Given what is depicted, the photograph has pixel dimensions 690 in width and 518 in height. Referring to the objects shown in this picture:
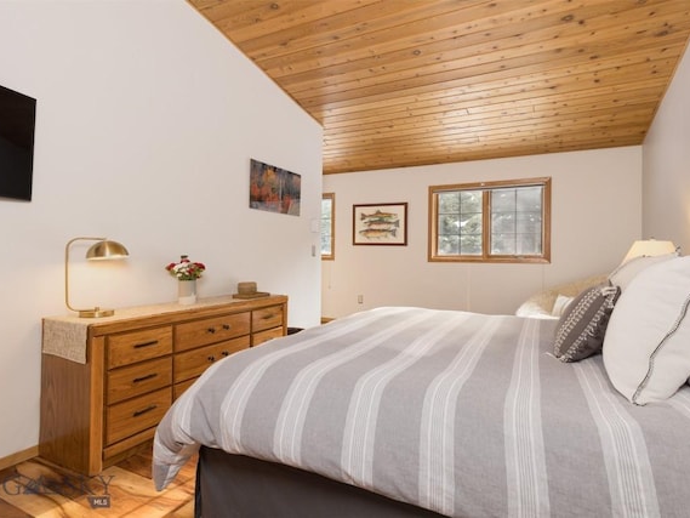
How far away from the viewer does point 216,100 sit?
300 cm

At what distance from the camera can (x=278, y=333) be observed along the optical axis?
3105 millimetres

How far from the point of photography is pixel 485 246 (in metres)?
4.73

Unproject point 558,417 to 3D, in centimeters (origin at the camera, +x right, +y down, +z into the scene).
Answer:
(52, 38, 88)

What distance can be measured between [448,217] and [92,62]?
405cm

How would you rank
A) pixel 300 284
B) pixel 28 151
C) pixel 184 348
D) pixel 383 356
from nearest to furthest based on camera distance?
1. pixel 383 356
2. pixel 28 151
3. pixel 184 348
4. pixel 300 284

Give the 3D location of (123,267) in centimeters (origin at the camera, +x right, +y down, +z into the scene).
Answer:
(-140, 5, 239)

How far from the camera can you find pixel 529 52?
8.85 ft

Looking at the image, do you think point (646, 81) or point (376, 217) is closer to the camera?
point (646, 81)

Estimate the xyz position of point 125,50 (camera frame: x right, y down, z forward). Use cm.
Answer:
(-137, -130, 236)

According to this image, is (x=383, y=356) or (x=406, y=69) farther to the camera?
(x=406, y=69)

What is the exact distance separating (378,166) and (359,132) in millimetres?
1047

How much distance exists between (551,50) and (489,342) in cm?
232

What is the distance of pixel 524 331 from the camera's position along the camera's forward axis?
1.85m

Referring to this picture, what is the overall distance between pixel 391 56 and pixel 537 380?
266 centimetres

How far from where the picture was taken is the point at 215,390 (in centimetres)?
122

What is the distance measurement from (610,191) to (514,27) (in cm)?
260

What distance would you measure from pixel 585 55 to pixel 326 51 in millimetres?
1927

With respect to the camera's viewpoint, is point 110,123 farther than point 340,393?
Yes

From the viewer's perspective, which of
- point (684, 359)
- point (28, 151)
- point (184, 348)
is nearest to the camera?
point (684, 359)

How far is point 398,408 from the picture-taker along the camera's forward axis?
1.01 m

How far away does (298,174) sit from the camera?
155 inches

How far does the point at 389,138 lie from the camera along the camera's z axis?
433cm
